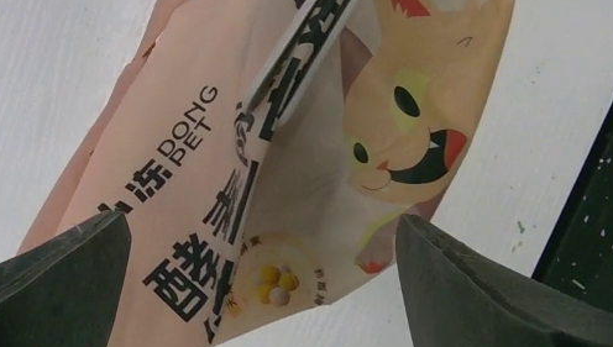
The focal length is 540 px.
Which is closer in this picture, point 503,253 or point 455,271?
point 455,271

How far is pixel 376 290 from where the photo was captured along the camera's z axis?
0.33 m

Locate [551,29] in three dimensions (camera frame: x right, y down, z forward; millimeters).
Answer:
(139, -83, 309)

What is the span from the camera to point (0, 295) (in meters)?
0.08

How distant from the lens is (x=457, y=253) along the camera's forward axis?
0.11 m

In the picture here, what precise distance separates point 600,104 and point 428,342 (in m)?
0.26

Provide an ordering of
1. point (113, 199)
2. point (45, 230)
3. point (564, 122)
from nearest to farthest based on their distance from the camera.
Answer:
point (113, 199)
point (45, 230)
point (564, 122)

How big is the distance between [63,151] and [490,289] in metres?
0.26

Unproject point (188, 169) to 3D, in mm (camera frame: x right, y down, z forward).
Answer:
(-42, -1, 191)

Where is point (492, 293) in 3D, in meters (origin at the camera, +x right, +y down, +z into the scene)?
(0.030, 0.020, 0.089)

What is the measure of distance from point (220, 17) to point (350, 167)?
0.257ft

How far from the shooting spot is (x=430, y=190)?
0.21m

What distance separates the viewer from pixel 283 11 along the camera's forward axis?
0.20 m

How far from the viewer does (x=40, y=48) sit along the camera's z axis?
0.28m

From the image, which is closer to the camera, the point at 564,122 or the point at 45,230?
the point at 45,230

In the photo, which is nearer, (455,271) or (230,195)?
(455,271)

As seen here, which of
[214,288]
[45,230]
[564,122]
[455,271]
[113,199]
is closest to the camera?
[455,271]

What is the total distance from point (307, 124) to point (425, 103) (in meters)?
0.04

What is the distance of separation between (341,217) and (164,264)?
0.218 ft

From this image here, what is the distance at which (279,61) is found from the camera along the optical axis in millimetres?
156

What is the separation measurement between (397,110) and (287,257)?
6.7 cm

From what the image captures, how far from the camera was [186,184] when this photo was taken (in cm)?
18.8

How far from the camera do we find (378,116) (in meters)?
0.19
